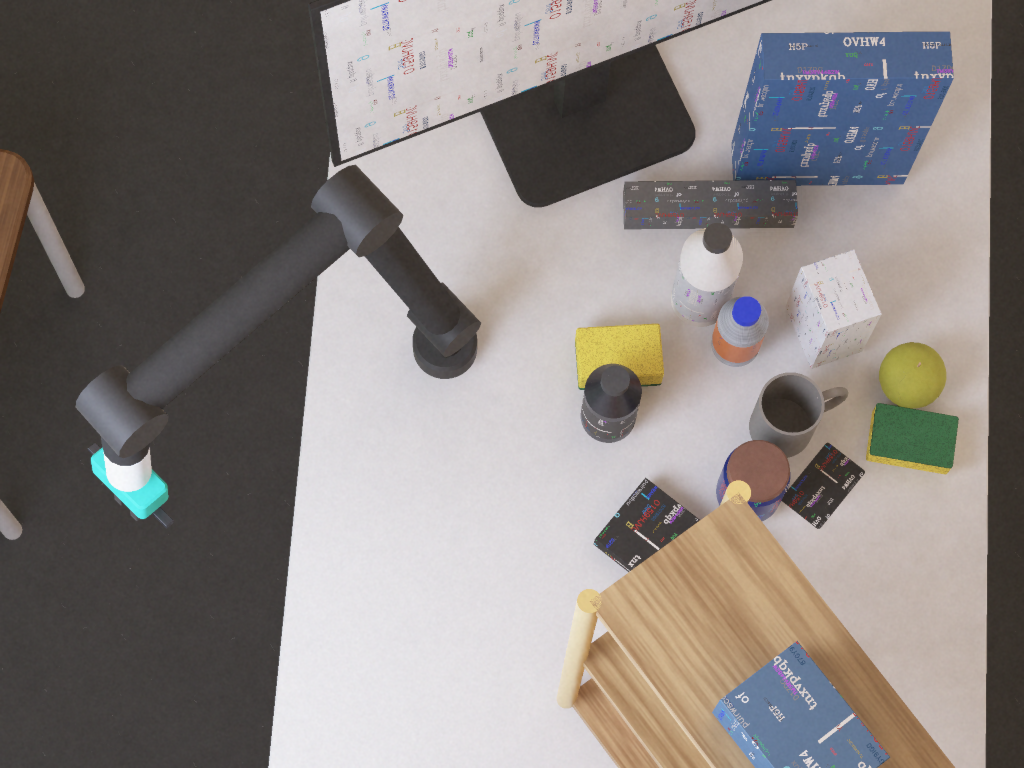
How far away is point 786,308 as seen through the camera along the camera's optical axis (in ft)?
8.486

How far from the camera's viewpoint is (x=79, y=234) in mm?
3490

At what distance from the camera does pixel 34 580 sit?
333.2 centimetres

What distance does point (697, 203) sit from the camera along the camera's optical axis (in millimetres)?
2583

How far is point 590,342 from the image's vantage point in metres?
2.531

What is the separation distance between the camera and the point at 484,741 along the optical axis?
2.440 meters

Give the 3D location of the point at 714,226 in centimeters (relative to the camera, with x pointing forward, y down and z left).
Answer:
(240.4, -16.5, -21.2)

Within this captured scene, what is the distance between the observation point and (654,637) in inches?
77.10

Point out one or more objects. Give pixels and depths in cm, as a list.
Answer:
- bottle [706, 275]: 243.9 cm
- mug [791, 411]: 254.9 cm

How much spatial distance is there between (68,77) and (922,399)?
5.341 ft

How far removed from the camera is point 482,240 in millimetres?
2607

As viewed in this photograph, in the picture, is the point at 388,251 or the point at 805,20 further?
the point at 805,20

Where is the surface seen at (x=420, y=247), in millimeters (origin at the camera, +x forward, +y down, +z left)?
(2604, -155, 104)

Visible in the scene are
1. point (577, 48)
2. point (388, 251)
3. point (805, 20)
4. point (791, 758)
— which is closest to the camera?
point (791, 758)

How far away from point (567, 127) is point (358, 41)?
0.471 meters

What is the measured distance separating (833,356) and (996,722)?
0.965m

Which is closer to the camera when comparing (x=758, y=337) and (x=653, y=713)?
(x=653, y=713)

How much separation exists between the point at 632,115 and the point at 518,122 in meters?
0.132
